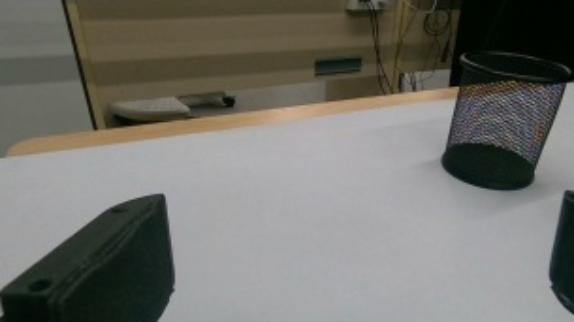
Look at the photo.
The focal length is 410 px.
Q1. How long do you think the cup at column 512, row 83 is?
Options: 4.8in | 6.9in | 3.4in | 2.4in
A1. 4.8in

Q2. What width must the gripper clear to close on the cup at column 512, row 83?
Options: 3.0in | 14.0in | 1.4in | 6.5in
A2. 3.0in

